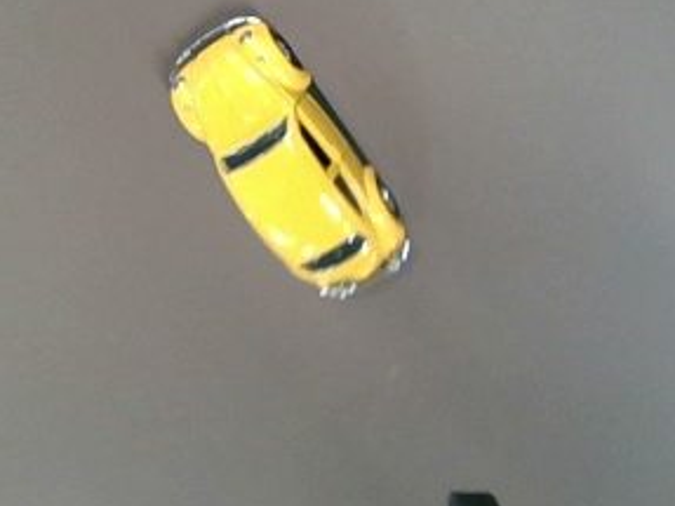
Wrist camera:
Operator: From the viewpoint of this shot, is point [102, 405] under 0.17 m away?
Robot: no
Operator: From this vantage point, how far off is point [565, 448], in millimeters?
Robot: I'd estimate 392 mm.
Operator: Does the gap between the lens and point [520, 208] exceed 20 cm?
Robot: yes
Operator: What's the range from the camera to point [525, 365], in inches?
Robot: Point [525, 365] sits about 14.9 in away.
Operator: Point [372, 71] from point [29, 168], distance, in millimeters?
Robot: Close to 146 mm.
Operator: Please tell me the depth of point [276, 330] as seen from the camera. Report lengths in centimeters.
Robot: Depth: 38.3 cm.
